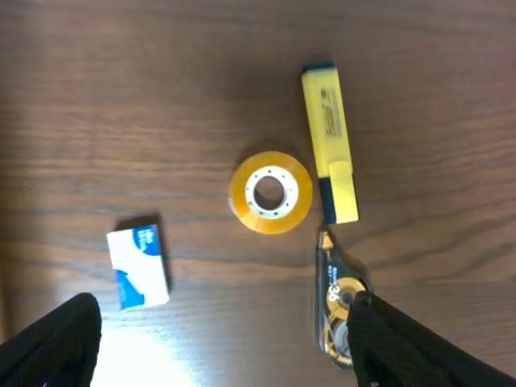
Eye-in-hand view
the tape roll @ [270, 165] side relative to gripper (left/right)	right
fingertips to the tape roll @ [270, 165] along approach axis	15.0 cm
